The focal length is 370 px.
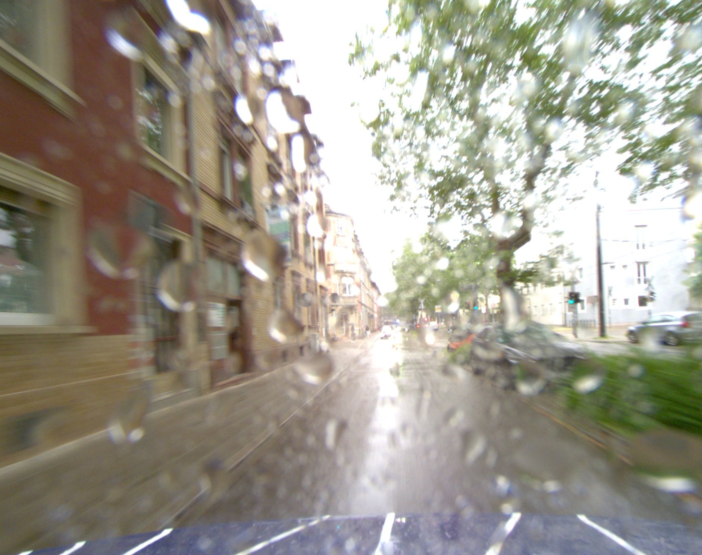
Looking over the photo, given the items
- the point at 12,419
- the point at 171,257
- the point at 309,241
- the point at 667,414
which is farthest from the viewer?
the point at 309,241

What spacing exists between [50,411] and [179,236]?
14.0 feet

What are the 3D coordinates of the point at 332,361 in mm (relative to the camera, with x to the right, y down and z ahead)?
(-794, 4049, 17628)

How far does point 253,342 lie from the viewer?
11.6 metres

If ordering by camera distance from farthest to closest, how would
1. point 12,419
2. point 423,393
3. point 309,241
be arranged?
point 309,241, point 423,393, point 12,419

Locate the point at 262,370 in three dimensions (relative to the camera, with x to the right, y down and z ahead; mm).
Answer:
(-2726, 2983, 11914)

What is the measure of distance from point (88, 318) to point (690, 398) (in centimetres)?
837

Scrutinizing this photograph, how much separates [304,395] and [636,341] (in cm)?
1642

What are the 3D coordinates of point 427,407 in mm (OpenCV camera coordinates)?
(1843, 3088, 8359)

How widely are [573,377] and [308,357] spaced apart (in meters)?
13.3

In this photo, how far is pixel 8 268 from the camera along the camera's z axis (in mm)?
5502

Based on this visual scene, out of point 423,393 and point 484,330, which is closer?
point 423,393

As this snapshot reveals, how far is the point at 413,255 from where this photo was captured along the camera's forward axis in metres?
53.3

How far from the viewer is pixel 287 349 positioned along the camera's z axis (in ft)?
49.3

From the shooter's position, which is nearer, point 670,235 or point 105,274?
point 105,274

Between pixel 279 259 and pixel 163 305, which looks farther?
pixel 279 259

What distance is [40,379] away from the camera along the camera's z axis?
16.2 ft

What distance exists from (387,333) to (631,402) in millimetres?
42092

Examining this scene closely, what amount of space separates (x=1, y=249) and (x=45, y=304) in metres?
0.86

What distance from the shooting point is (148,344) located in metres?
7.25

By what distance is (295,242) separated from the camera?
60.3 feet

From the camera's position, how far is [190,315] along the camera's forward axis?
8.42 metres

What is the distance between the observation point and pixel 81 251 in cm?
587
